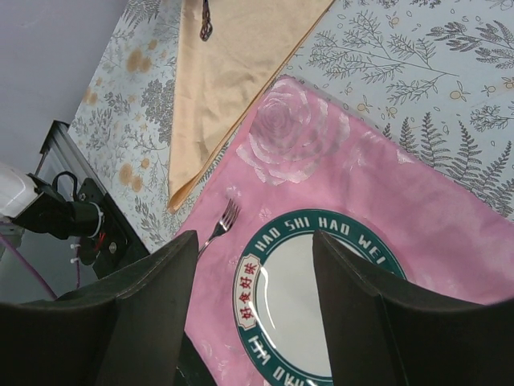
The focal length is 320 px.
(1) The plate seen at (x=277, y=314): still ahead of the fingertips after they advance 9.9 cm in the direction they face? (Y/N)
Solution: N
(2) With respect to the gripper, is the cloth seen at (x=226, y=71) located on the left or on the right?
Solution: left
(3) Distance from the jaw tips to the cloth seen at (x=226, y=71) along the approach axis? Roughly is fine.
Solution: roughly 35 cm
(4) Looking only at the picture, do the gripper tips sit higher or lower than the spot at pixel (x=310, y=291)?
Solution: higher
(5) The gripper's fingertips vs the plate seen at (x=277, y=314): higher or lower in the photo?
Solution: higher
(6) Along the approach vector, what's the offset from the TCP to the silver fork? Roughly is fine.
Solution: roughly 17 cm
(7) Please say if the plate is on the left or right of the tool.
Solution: right
